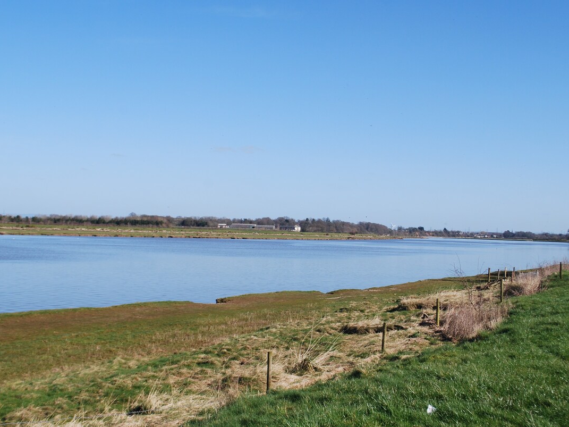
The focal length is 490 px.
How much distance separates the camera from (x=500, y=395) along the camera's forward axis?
26.0 feet

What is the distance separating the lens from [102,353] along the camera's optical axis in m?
18.6

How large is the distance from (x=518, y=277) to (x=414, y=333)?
49.8ft

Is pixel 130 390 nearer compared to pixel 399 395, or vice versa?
pixel 399 395

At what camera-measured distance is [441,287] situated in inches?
1442

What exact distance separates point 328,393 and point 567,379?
14.0ft

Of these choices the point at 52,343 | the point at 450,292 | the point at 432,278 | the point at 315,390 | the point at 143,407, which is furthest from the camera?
the point at 432,278

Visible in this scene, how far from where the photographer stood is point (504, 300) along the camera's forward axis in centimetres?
2185

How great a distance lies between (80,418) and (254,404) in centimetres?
474

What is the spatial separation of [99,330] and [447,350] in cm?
1633

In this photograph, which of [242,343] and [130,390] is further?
[242,343]

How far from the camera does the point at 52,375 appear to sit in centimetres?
1552

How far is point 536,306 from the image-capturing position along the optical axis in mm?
17770

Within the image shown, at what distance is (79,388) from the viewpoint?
46.0ft

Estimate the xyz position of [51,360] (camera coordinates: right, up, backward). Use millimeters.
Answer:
(-8292, -5219, -17484)

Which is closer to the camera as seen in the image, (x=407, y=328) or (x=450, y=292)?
(x=407, y=328)

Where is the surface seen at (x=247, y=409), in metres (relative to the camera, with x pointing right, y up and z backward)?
(-0.69, -3.64, -9.07)

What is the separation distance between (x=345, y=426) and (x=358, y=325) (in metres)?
12.2

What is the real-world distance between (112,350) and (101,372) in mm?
3601

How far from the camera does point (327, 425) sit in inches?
275

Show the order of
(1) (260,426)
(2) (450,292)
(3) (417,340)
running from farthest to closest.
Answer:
(2) (450,292) → (3) (417,340) → (1) (260,426)

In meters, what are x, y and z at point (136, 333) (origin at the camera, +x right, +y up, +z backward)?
(-6.63, -5.35, -21.93)

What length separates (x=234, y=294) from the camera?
39156 millimetres
